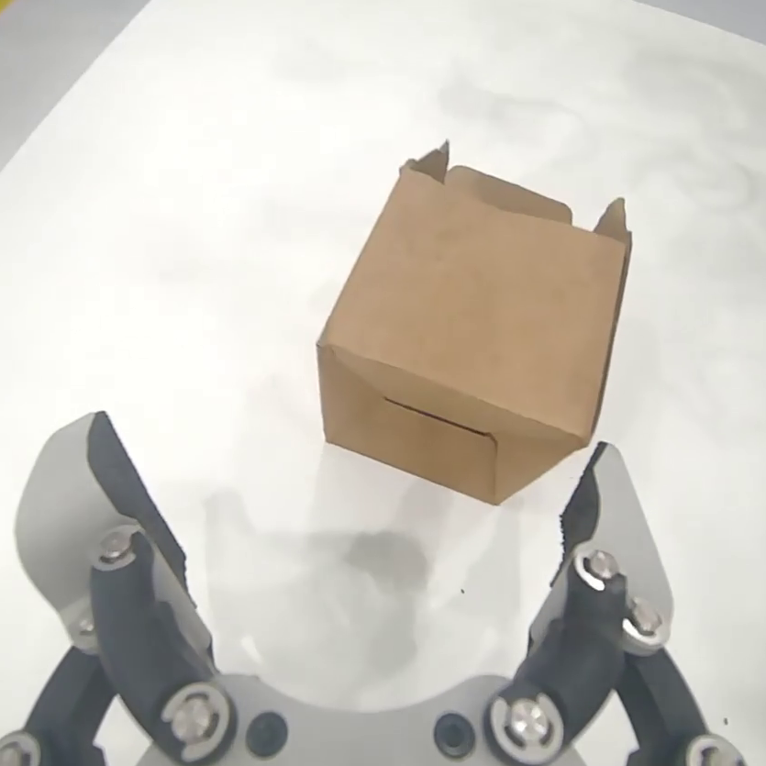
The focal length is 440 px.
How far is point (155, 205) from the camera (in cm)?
24.4
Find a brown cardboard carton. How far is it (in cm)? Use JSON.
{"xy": [464, 342], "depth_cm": 12.3}
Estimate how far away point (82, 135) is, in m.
0.26
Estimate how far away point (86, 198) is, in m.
0.24
